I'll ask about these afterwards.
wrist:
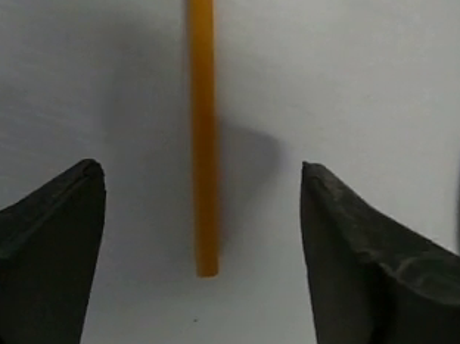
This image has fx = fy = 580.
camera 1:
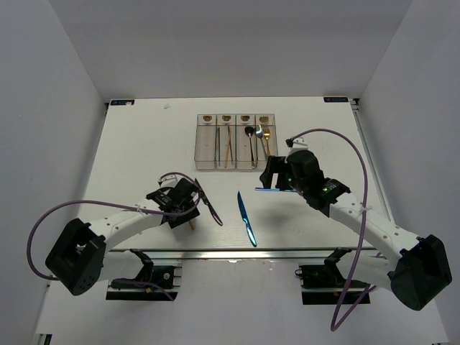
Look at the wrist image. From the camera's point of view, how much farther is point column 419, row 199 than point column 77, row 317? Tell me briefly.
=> Roughly 2.2 in farther from the camera.
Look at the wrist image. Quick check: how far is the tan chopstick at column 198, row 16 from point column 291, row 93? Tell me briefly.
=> Roughly 1.4 in in a straight line.
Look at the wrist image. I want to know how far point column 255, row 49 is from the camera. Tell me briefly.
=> Depth: 5.8 in.
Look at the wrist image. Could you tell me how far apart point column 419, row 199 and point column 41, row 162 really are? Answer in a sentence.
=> It's about 4.5 in.
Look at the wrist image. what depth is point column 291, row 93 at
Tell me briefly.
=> 6.2 in from the camera.
